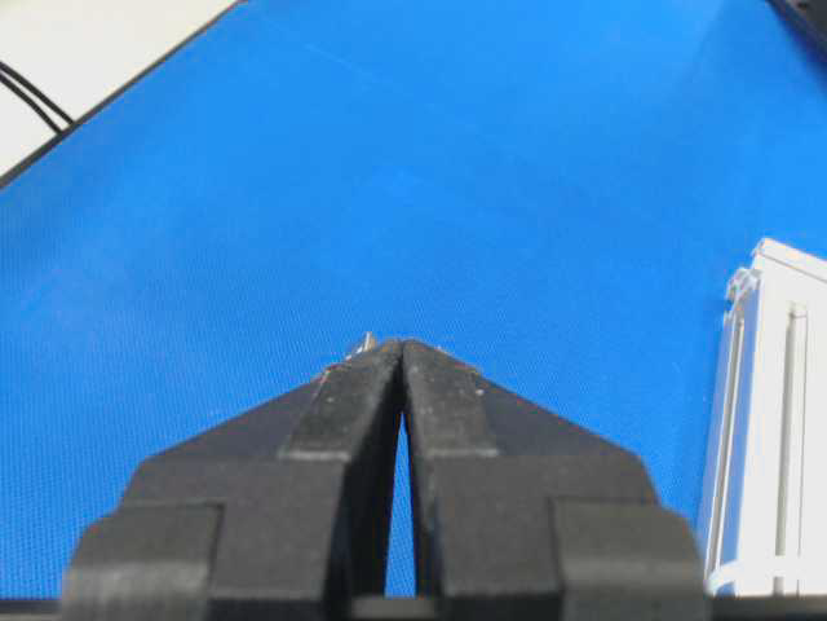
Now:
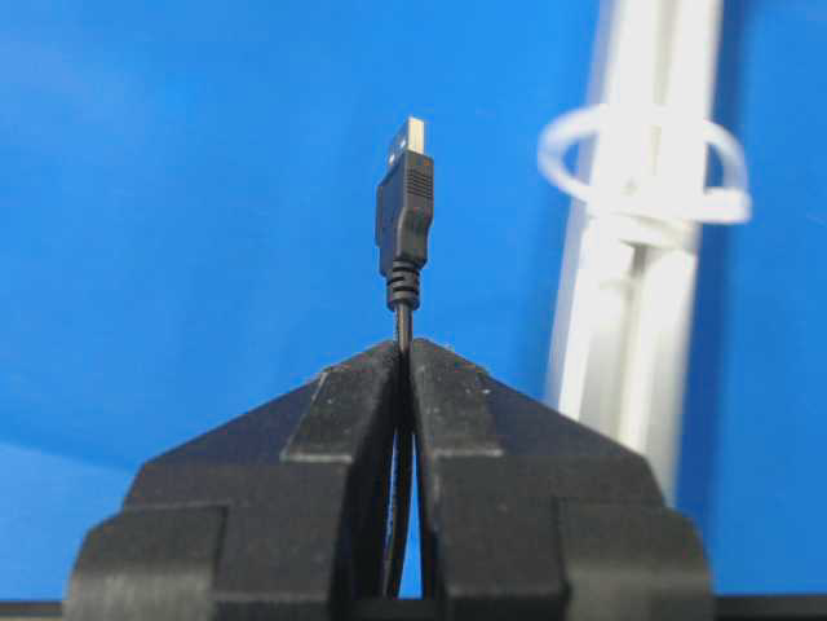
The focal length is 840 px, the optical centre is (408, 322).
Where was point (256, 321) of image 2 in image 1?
out of view
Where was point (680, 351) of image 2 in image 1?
out of view
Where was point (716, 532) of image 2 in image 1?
out of view
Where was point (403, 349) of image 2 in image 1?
moved
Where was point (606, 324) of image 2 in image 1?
out of view
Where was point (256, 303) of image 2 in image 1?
out of view
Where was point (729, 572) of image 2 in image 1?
out of view
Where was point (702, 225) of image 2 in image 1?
out of view
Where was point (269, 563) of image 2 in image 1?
on the gripper
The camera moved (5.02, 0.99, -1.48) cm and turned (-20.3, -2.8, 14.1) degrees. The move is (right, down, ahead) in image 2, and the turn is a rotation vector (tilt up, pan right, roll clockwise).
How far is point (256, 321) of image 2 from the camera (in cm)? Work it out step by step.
In image 1: out of view, so can't triangulate
Estimated depth ~ 24.3 cm
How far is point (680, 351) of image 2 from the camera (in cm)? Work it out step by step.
In image 1: out of view, so can't triangulate
Estimated depth ~ 22.1 cm
